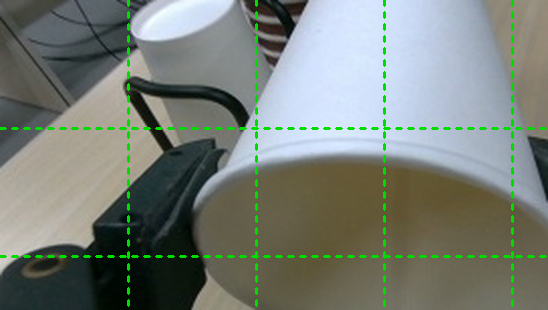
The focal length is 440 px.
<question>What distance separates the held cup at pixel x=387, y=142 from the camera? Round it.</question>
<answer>5 cm</answer>
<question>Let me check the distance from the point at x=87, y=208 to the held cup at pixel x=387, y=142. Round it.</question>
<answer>35 cm</answer>
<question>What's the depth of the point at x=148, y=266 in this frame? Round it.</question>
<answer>7 cm</answer>
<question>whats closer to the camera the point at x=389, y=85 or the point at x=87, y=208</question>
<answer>the point at x=389, y=85</answer>
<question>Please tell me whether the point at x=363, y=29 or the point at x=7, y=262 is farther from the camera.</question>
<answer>the point at x=7, y=262</answer>
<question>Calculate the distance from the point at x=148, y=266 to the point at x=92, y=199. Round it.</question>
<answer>32 cm</answer>
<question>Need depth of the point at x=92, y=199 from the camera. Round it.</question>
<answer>37 cm</answer>
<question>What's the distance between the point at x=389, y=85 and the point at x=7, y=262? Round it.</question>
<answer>36 cm</answer>
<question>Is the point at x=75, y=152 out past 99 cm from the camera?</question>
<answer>nope</answer>
